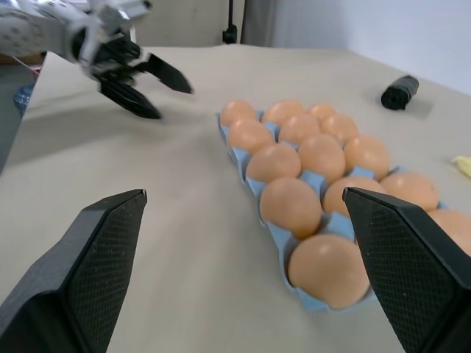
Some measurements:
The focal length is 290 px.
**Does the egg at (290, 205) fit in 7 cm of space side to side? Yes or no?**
Yes.

